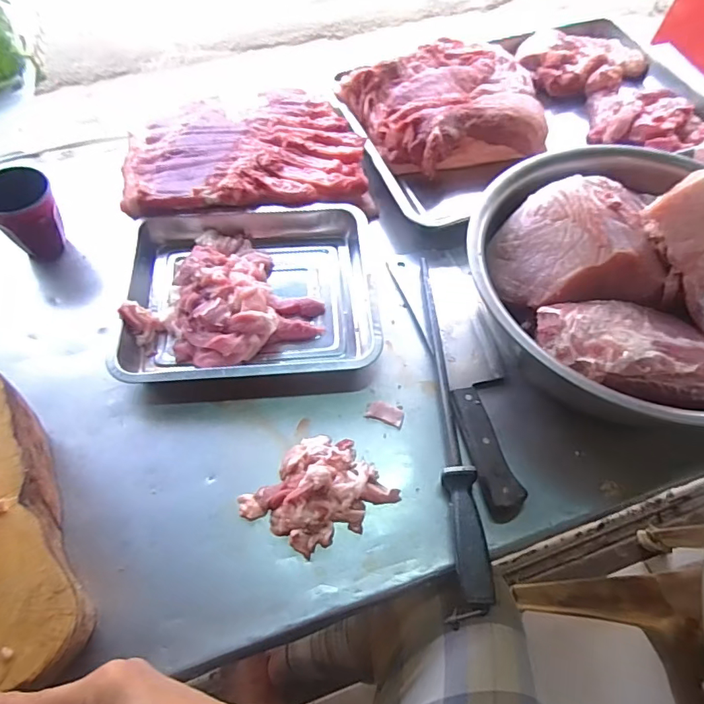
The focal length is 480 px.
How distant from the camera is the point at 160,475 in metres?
0.492

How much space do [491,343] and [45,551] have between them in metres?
0.493

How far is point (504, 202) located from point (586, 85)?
442mm

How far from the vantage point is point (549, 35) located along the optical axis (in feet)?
2.908

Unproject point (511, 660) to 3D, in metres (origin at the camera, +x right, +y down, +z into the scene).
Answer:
(0.146, 0.283, 0.428)

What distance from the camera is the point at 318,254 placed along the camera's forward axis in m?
0.656

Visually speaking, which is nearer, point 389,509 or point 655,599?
point 389,509

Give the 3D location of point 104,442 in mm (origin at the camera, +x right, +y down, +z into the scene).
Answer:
(-269, 99, 520)

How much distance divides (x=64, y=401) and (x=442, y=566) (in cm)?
44.3

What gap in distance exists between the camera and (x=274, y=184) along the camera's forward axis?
654mm

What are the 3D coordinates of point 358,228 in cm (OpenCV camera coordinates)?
(0.8, -16.1, 64.4)

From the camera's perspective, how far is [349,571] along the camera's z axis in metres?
0.449

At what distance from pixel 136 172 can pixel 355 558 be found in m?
0.571

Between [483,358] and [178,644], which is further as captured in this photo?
[483,358]

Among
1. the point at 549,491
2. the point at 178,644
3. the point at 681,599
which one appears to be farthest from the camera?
the point at 681,599

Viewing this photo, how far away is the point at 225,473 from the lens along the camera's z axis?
1.635 ft

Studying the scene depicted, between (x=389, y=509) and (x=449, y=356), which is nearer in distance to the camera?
(x=389, y=509)

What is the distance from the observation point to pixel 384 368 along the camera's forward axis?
0.571m

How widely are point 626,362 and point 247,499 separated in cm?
38.8

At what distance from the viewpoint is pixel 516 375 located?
56.9 cm

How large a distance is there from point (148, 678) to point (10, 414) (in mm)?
270

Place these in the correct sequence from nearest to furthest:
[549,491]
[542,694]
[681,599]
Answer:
[549,491] < [681,599] < [542,694]

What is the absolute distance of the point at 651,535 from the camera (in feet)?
3.535
